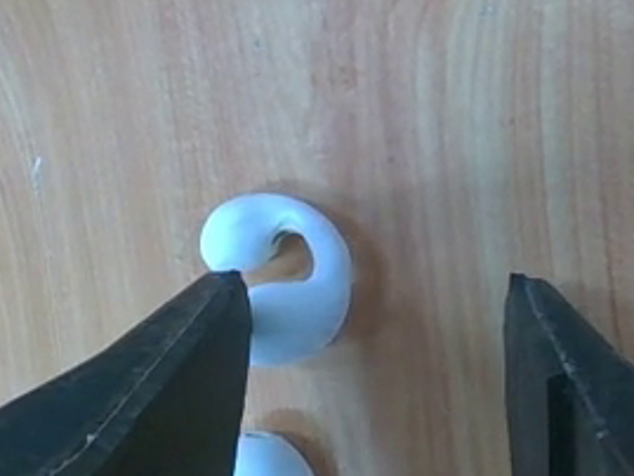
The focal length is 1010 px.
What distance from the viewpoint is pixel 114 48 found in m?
0.18

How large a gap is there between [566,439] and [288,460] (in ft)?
0.26

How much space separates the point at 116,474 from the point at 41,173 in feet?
0.37

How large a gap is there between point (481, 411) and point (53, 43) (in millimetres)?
101

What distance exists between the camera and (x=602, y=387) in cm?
9.6

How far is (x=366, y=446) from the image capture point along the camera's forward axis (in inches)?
6.46

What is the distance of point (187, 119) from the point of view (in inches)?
6.92

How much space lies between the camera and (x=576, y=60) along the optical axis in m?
0.15

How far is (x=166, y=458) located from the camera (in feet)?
0.34

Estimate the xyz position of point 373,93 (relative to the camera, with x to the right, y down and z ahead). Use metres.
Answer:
(0.009, -0.023, 0.161)

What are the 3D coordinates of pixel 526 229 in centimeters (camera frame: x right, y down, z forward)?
(3.2, -0.1, 15.1)

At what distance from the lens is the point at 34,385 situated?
192 mm

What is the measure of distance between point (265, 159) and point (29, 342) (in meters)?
0.06

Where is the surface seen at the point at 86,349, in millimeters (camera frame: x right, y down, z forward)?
(-41, 20, 187)

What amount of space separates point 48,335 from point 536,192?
9.4 centimetres

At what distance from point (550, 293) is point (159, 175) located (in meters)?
0.08

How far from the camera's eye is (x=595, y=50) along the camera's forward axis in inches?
5.73

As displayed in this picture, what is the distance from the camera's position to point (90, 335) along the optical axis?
0.19m
